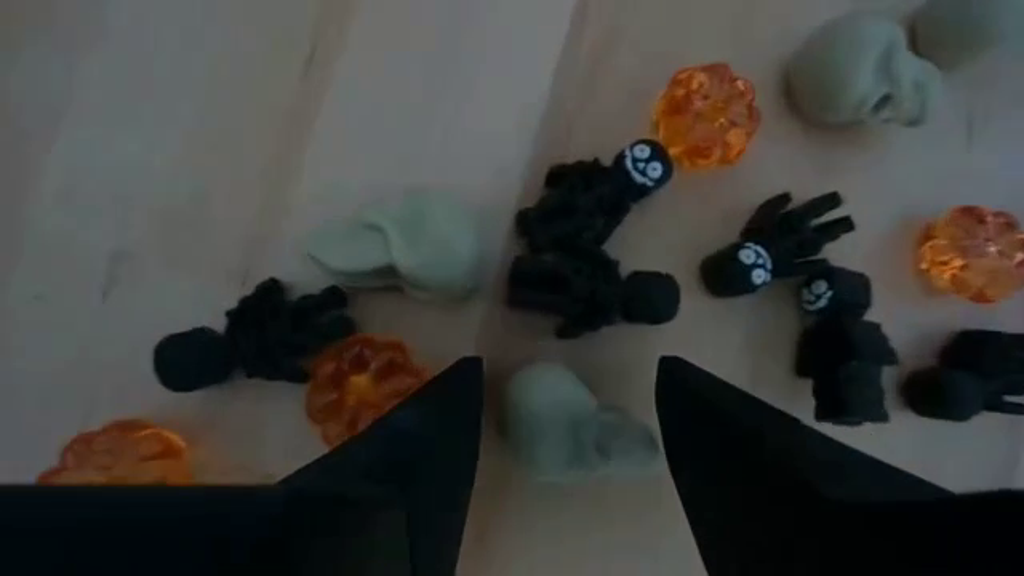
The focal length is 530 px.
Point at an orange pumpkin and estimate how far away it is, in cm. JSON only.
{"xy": [368, 375], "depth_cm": 9.9}
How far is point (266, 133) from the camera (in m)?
0.105
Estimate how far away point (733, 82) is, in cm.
11.4
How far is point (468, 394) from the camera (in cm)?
9.0
